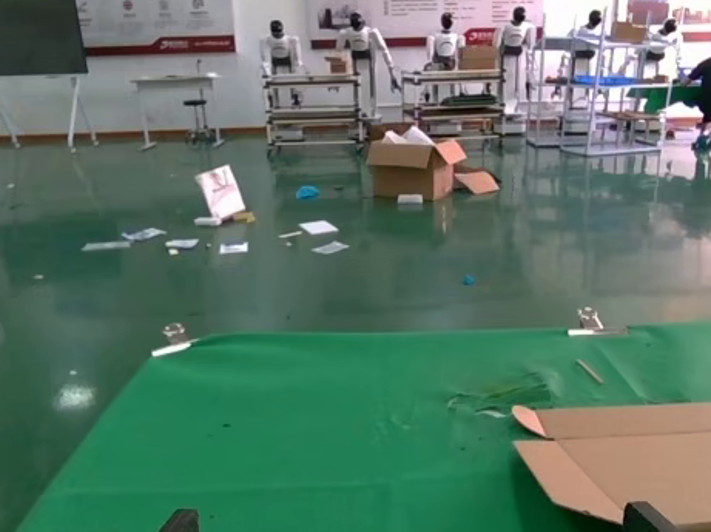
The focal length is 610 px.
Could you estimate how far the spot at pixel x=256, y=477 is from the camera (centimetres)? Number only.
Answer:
54
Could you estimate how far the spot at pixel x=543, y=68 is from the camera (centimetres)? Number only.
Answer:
565
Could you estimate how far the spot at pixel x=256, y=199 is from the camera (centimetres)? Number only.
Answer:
437
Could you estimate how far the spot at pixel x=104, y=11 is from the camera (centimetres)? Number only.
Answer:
565
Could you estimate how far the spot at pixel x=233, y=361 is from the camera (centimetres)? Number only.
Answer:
74
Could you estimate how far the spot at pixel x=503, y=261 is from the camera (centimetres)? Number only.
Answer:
309
